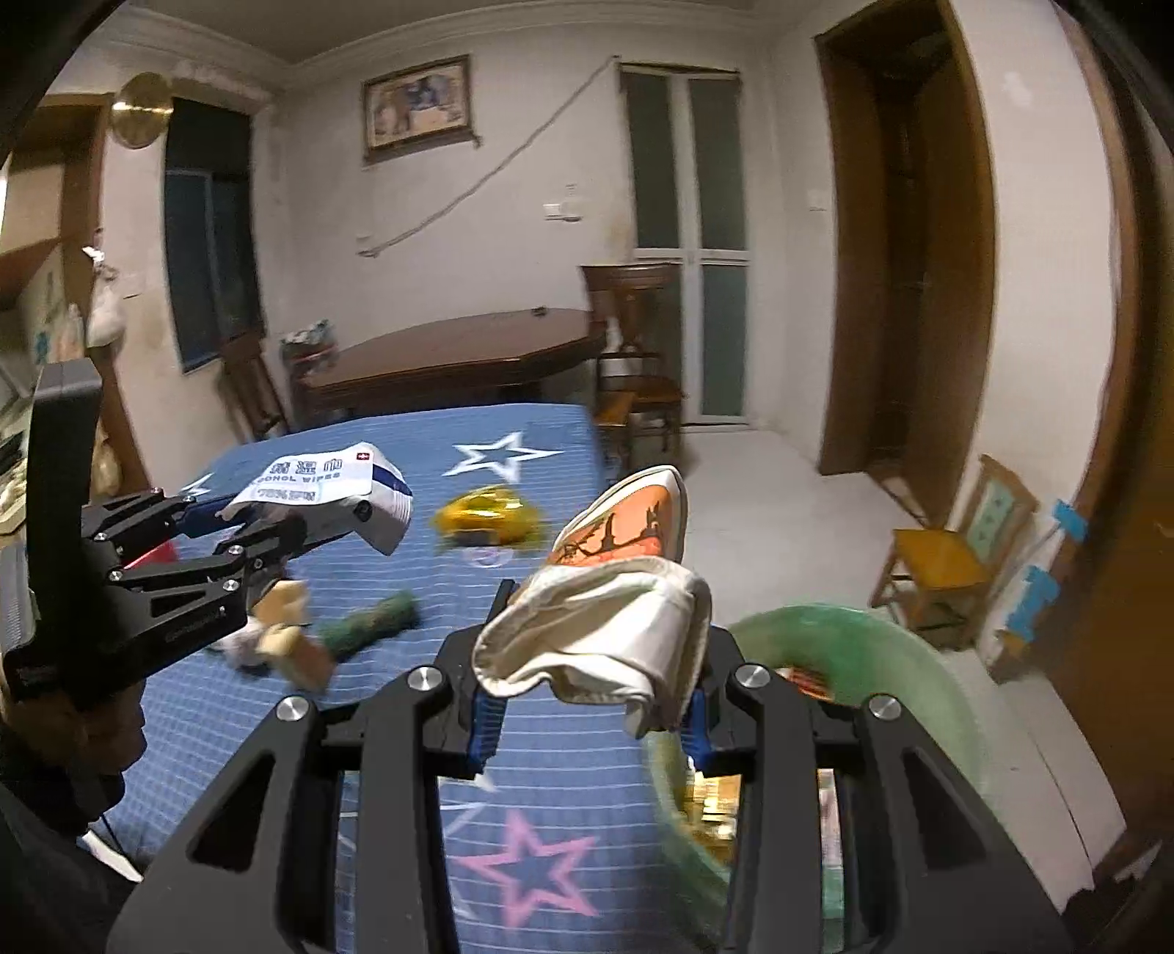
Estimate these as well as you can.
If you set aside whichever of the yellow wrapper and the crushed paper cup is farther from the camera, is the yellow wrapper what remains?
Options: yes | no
no
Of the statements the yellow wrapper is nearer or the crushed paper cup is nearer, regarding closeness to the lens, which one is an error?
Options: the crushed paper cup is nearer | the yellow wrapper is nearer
the yellow wrapper is nearer
